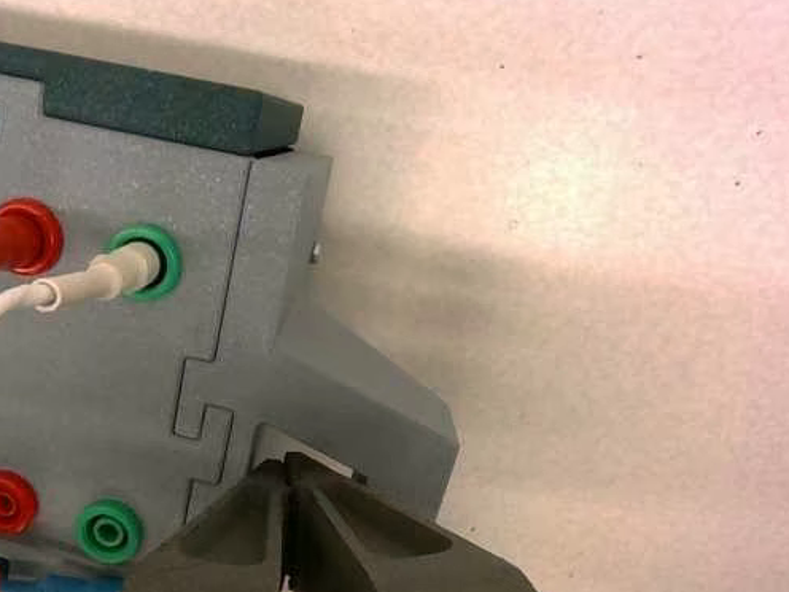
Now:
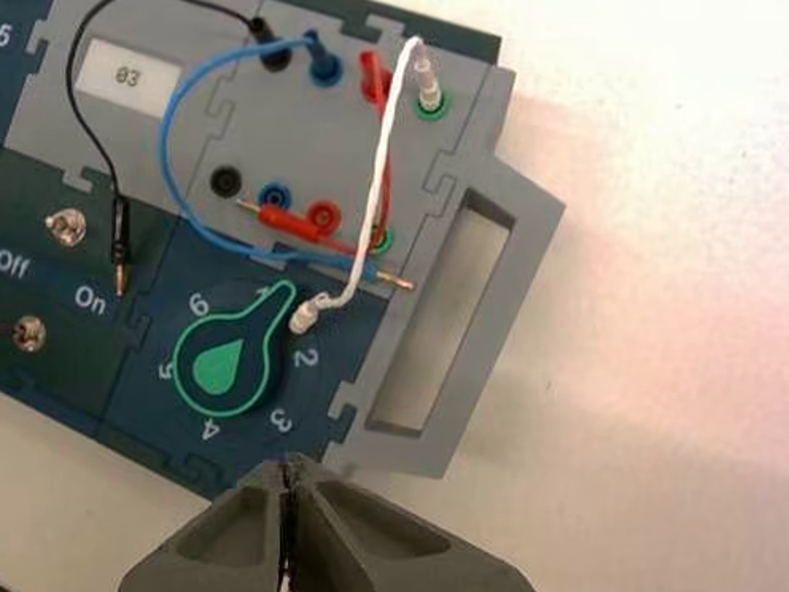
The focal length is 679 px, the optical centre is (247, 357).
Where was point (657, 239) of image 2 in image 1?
[616, 301]
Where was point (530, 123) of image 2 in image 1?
[381, 123]
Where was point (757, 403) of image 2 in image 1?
[781, 526]
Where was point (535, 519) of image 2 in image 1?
out of view
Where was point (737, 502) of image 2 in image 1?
out of view
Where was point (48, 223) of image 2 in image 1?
out of view
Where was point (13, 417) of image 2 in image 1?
out of view
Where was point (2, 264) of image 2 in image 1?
out of view
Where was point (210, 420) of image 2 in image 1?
out of view
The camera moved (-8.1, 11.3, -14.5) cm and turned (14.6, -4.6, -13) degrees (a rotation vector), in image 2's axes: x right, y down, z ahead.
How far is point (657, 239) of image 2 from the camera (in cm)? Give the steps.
Same point in image 1: (616, 301)
Lens distortion: small
Corrected for the turn = (616, 301) rotated by (-14.6, 4.6, 13) degrees = (685, 574)
Shift in y = 574 − 239 = 335 px
Pixels from centre = 574 − 357 = 217 px
Depth = (focal length × move down − pixels from centre × move ahead) ÷ shift = (679 × 11.3 − 217 × (-14.5)) ÷ 335 = (7672.7 − (-3146.5)) ÷ 335 = 10819.2 ÷ 335 = 32.3 cm
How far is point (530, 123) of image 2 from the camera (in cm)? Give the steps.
Same point in image 1: (381, 123)
Lens distortion: small
Corrected for the turn = (381, 123) rotated by (-14.6, 4.6, 13) degrees = (460, 341)
Shift in y = 341 − 123 = 218 px
Pixels from centre = 341 − 357 = -16 px
Depth = (focal length × move down − pixels from centre × move ahead) ÷ shift = (679 × 11.3 − (-16) × (-14.5)) ÷ 218 = (7672.7 − 232) ÷ 218 = 7440.7 ÷ 218 = 34.1 cm
